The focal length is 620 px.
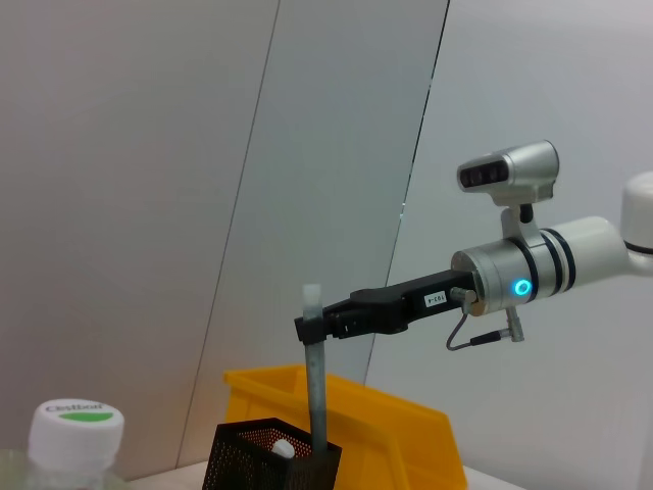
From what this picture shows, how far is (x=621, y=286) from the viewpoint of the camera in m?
0.856

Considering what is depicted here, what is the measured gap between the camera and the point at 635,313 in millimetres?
846

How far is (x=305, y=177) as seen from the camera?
0.755 meters

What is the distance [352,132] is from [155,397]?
42.5 cm

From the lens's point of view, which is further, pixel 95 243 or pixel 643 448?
pixel 643 448

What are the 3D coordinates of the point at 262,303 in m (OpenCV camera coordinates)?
(-0.067, 0.066, 0.730)

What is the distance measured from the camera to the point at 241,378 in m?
0.593

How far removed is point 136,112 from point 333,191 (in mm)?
341

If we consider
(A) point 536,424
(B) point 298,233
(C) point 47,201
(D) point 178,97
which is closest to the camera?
(C) point 47,201

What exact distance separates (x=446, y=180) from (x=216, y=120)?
0.479m

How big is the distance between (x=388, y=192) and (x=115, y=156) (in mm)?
517

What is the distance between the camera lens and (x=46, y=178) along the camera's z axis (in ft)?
1.542

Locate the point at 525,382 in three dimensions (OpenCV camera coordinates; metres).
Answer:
(0.296, 0.194, 0.901)

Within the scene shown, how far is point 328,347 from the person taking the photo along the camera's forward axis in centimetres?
88.7

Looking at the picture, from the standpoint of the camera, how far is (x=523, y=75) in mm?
943

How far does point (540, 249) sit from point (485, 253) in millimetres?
42

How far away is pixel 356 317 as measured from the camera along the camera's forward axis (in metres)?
0.467

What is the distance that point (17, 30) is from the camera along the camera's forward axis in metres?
0.431

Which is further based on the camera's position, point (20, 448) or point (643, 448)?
point (643, 448)

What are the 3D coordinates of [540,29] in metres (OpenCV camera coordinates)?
(0.330, -0.328, 0.940)

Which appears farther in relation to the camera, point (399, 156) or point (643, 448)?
point (399, 156)

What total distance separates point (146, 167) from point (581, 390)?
2.169 ft

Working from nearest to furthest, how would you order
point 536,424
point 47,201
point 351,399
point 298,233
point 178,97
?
point 47,201 < point 178,97 < point 351,399 < point 298,233 < point 536,424
